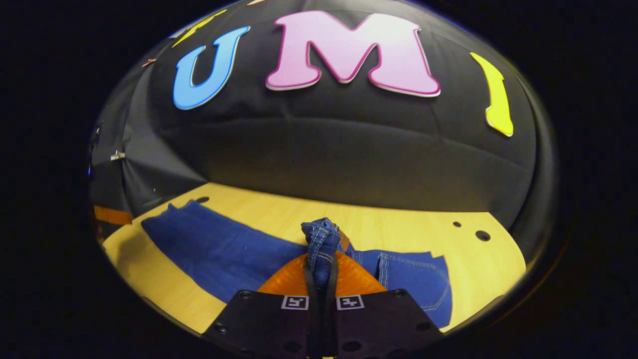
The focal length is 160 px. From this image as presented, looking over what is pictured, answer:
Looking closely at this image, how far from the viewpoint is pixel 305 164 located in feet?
1.24

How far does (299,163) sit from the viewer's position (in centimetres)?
38.0

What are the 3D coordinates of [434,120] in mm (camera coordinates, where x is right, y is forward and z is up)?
(249, 237, 146)

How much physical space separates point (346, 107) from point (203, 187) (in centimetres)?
64.7

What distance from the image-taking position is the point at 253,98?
0.993 feet

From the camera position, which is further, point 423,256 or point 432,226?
point 432,226

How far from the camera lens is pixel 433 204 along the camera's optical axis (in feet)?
1.12

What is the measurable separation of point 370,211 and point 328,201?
12.1 centimetres

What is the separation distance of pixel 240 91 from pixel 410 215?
57.6 cm

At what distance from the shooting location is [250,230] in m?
0.32

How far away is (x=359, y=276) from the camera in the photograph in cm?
8.9

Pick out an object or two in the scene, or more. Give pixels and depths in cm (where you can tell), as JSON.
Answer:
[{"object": "table", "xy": [398, 224], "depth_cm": 32.8}, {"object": "bunched waist", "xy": [321, 234]}, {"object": "jeans", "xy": [224, 249]}]

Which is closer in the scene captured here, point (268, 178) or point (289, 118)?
point (289, 118)

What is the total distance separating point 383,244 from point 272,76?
473mm

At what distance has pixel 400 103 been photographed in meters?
0.24

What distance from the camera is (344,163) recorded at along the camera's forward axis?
0.35 m

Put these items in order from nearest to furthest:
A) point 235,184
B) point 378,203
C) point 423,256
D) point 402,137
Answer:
1. point 423,256
2. point 402,137
3. point 378,203
4. point 235,184

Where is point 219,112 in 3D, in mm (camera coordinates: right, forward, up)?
(-281, 339, 221)
